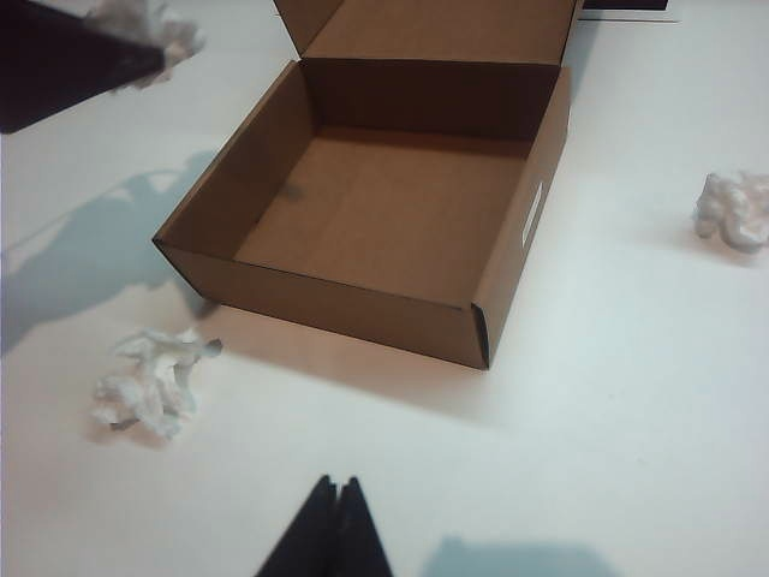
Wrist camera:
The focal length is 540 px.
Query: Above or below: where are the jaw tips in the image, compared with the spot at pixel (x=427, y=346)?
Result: below
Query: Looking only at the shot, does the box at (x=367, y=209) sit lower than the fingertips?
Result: no
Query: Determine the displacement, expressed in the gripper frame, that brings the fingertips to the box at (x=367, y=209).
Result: left: 0.015 metres, down: 0.074 metres and forward: 0.296 metres
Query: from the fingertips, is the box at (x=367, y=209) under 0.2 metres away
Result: no
